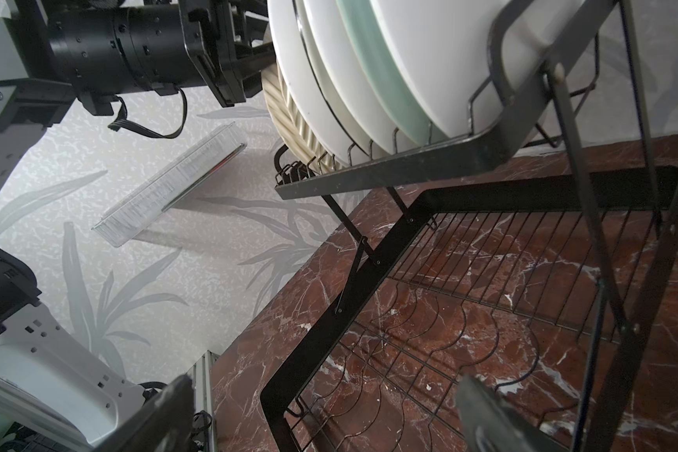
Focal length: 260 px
The arm's lateral step to align the jaws with the white plate at (434,33) is 1.7 inches to the right.
Judging by the wrist camera, the tool tip reaches alignment with the white plate at (434,33) by moving up.
From the hand's current position, the dish rack at (507,290) is to the right.
